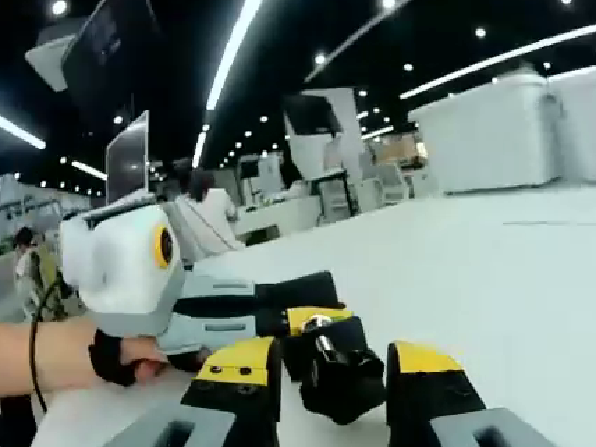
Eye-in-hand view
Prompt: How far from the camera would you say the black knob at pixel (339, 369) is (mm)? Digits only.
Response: 100

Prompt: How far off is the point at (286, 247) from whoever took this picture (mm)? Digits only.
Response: 646

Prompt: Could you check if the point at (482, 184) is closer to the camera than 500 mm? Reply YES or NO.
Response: NO

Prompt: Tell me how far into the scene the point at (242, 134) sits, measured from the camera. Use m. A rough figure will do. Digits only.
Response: 5.06

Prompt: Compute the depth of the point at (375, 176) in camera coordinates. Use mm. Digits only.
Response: 3046

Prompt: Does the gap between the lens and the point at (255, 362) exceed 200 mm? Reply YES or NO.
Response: NO

